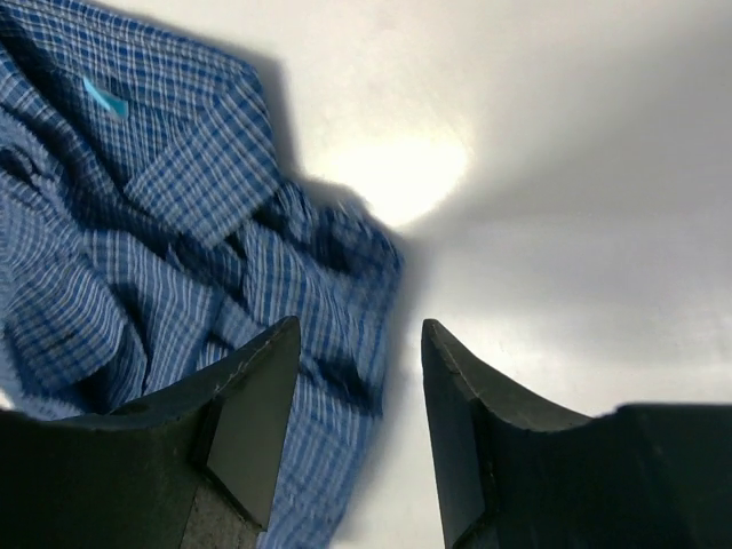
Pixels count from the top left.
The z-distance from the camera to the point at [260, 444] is 0.103 meters.
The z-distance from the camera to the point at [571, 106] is 0.147 meters.
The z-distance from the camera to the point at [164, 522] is 0.062 meters.
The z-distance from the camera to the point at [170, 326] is 0.219 meters.
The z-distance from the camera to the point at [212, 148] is 0.185 meters.
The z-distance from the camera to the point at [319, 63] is 0.175 meters.
